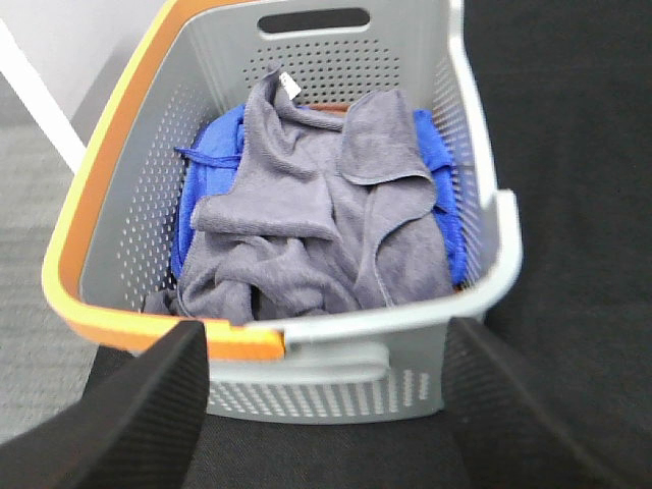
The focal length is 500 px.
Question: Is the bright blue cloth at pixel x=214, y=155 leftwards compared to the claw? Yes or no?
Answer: yes

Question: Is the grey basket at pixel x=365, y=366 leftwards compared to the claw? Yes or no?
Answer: no

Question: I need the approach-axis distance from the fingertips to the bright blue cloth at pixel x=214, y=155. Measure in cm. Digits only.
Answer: 35.1

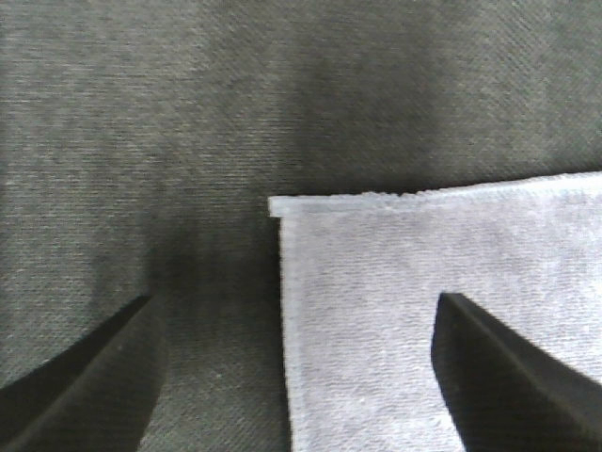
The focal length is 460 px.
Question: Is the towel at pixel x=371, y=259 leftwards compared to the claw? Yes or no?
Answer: no

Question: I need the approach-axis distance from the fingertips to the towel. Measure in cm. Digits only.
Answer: 3.8

